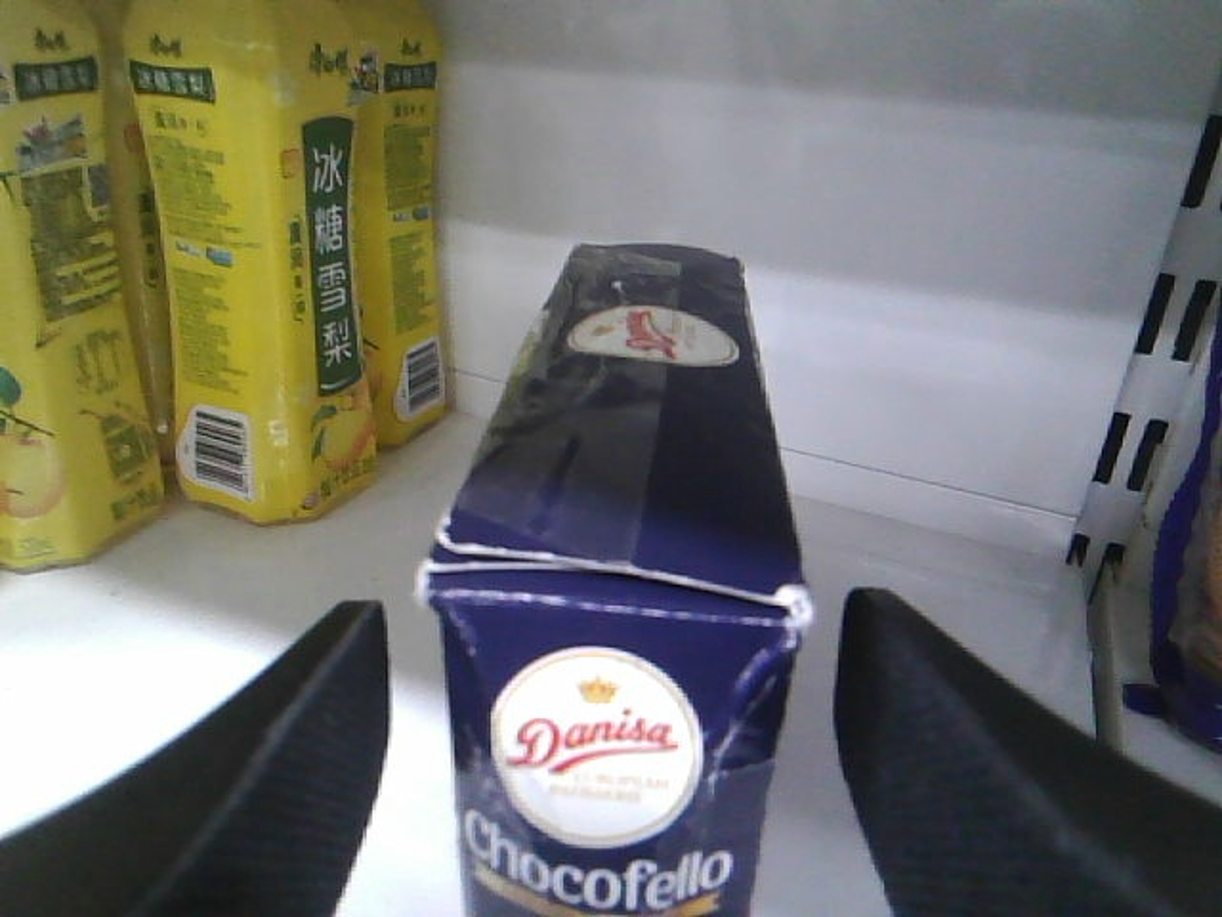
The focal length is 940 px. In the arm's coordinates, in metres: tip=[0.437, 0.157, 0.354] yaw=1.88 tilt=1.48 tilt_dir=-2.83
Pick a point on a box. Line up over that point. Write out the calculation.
Box: at (613, 583)
Spot straight below the gripper: (611, 664)
Gap right in the image ~ -0.001 m
Gap up in the image ~ -0.012 m (measured in the arm's xy plane; from this camera angle, the point appears above the landing spot)
Image right, in the arm's axes = (cos(yaw), sin(yaw)) = (cos(1.88), sin(1.88)) = (-0.304, 0.953)
Image up, in the arm's axes = (-sin(yaw), cos(yaw)) = (-0.953, -0.304)
Move = gap right * image right + gap up * image up = -0.001 * (-0.304, 0.953) + (-0.012) * (-0.953, -0.304) = (0.012, 0.003) m
New position = tip + move = (0.437, 0.157) + (0.012, 0.003) = (0.449, 0.160) m
Length of the move = sqrt(0.012**2 + 0.003**2) = 0.012 m
Lined up already (within 0.02 m)? 0.012 < 0.02, so yes
